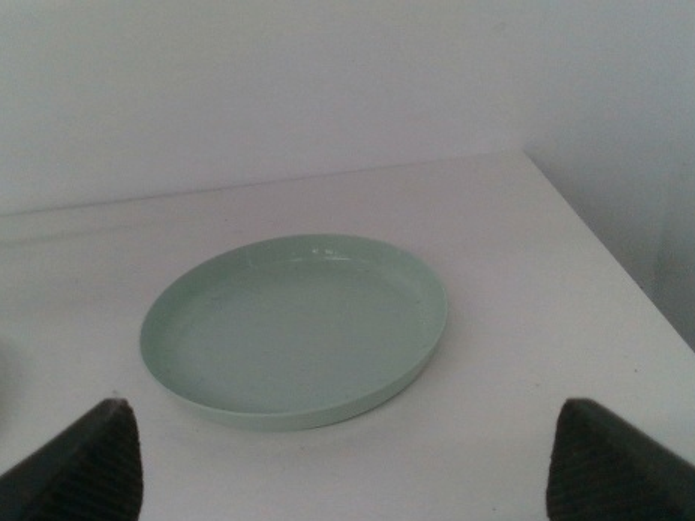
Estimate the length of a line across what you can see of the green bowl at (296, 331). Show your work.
Actual size ~ 18.1 cm
Edge pixels: (140, 345), (446, 320)
Size in pixels = sqrt((446 - 140)**2 + (345 - 320)**2) = 307 px
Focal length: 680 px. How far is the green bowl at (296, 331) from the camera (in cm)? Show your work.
Depth = focal length * actual size / size in pixels = 680 * 18.1 / 307 = 40.1 cm
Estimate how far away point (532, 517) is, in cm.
30.0
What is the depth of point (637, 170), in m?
0.655
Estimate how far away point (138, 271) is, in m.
0.517
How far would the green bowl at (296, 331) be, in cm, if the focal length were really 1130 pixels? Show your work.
Depth = focal length * actual size / size in pixels = 1130 * 18.1 / 307 = 66.6 cm
